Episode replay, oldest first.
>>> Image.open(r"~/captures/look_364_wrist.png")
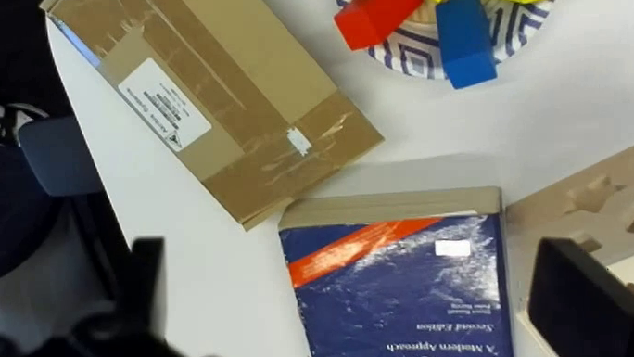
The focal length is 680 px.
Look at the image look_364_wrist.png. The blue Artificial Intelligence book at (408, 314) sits 638mm from the camera.
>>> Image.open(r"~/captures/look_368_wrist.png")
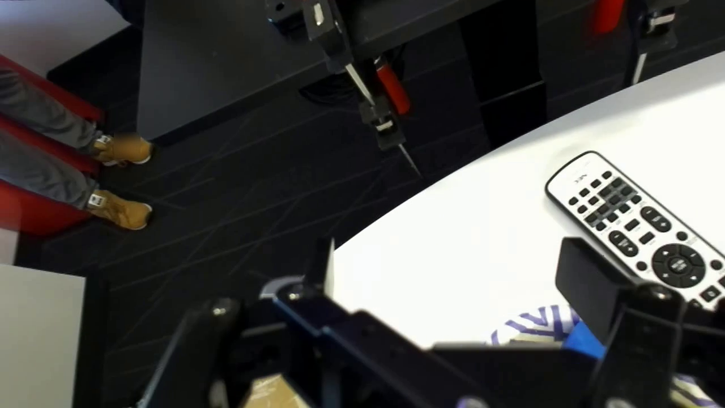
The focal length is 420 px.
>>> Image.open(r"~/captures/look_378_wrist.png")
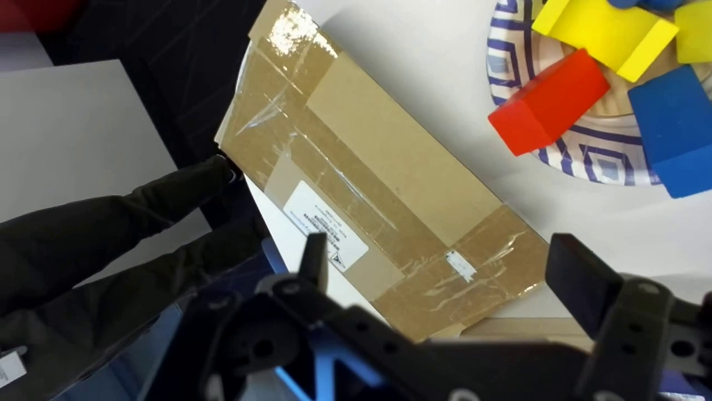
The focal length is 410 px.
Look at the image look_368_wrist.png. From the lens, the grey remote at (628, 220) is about 295mm away.
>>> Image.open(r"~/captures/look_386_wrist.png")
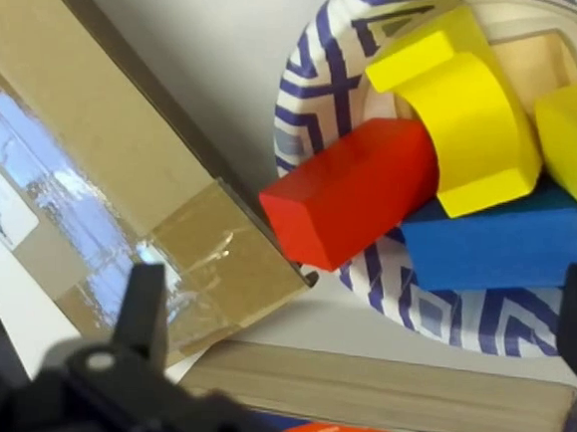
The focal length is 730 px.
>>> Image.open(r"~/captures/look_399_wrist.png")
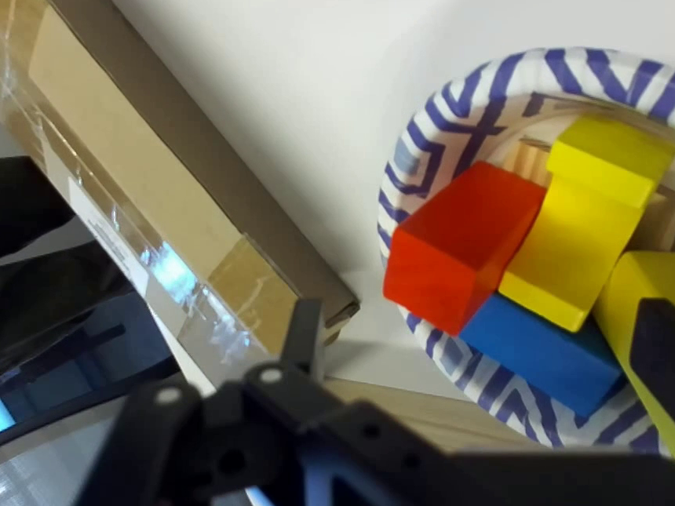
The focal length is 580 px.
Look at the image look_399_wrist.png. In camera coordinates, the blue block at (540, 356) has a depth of 200mm.
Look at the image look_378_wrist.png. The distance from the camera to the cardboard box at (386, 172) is 272mm.
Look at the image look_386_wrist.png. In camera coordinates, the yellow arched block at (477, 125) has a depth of 242mm.
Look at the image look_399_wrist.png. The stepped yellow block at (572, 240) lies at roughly 189mm from the camera.
